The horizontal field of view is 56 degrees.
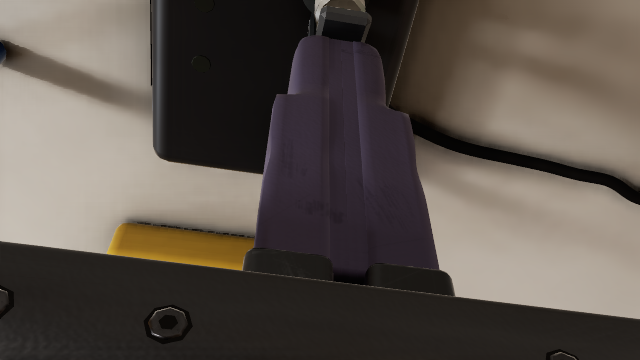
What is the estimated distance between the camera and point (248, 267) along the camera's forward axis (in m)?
0.080

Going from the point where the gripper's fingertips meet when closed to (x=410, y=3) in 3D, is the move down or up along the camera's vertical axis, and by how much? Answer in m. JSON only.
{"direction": "up", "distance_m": 0.038}

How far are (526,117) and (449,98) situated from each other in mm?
38

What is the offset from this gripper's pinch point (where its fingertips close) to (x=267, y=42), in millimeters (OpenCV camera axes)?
(-22, -27, 65)

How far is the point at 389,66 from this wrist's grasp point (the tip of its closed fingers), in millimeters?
77

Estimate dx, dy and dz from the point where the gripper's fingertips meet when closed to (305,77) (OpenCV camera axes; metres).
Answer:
(-0.006, 0.002, -0.026)

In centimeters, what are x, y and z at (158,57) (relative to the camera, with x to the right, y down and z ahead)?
(-6.0, -4.6, 22.2)

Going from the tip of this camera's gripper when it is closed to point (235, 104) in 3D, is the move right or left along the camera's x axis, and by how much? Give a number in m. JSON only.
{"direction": "left", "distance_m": 0.036}

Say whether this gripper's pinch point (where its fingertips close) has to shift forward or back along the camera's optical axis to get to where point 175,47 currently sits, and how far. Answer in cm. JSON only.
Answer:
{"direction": "forward", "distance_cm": 6.6}

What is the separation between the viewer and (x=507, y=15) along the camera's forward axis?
0.246 m

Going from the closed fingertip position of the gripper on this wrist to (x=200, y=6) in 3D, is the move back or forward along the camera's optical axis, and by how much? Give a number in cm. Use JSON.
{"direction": "forward", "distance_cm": 5.6}

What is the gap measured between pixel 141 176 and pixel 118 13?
0.285 feet

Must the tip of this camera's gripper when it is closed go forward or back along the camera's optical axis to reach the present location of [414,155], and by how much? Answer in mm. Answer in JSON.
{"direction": "back", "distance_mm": 42}

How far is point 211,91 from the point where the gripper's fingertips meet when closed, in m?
0.090

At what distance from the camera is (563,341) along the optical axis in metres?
0.068

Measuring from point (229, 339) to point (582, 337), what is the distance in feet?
0.133

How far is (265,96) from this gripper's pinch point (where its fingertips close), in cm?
8.3

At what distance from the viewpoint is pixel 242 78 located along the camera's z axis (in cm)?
22.6

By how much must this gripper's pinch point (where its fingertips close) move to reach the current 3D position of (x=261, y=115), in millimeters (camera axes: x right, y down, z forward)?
(-26, -2, 85)

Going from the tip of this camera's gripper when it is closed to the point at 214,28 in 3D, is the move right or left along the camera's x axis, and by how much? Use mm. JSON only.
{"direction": "left", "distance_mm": 40}
